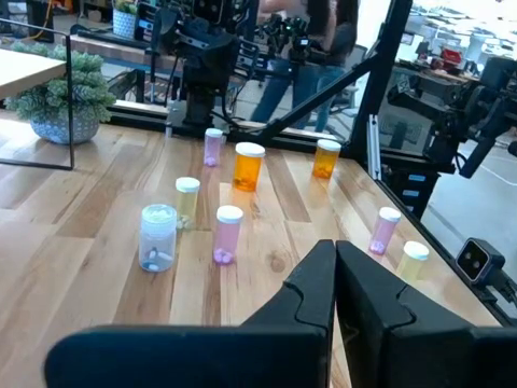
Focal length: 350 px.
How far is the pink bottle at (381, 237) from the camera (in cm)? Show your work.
Real size ~ 6.8 cm
Edge pixels: (377, 254), (391, 208)
Apparent size = sqrt((391 - 377)**2 + (254 - 208)**2) = 48 px
Depth = focal length * real size / apparent size = 350 * 6.8 / 48 = 49.6 cm
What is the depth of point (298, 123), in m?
0.857
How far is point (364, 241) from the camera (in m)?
0.510
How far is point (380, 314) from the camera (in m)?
0.063
